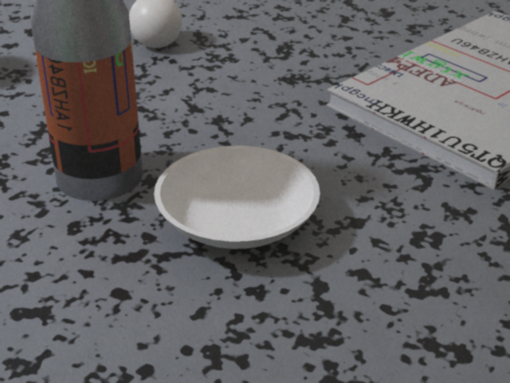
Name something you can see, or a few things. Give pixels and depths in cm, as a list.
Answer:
- book (443,99): 54.2 cm
- ball (155,22): 60.3 cm

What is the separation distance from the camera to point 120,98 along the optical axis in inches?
17.40

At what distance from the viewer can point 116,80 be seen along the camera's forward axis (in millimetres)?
435

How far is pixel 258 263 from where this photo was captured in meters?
0.426

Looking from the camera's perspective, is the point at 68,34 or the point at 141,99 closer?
the point at 68,34

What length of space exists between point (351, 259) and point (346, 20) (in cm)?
30.1

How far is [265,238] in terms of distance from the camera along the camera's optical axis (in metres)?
0.411

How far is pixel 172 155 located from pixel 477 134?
7.32 inches

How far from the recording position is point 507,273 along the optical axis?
16.57 inches

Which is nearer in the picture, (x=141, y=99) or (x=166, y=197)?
(x=166, y=197)

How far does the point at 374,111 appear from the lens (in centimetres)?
52.9

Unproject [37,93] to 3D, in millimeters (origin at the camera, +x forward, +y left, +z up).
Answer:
(571, 149, 67)

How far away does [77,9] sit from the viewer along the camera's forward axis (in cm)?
40.9

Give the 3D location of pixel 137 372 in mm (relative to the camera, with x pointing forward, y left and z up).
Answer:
(365, 51, -79)

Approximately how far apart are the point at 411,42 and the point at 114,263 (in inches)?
12.82

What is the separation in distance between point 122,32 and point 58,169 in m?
0.091

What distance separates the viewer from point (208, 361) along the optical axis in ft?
1.216

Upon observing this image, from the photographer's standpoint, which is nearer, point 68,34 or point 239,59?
point 68,34
